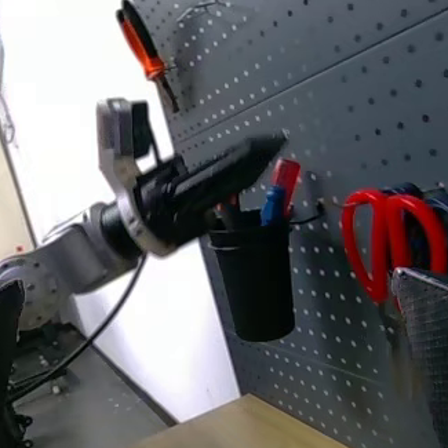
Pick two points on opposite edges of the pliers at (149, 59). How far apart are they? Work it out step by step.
True span: about 15.2 cm
Edges: (121, 3), (176, 112)
Span in pixels = sqrt((176 - 121)^2 + (112 - 3)^2) = 122 px
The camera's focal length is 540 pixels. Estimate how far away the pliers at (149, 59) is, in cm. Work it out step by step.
Distance = focal length * true span / span in pixels = 540 * 15.2 / 122 = 67.3 cm
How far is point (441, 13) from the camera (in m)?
0.33
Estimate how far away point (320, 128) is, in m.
0.46
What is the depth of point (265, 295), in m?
0.50
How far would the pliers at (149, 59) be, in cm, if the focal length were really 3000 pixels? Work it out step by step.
Distance = focal length * true span / span in pixels = 3000 * 15.2 / 122 = 373.8 cm
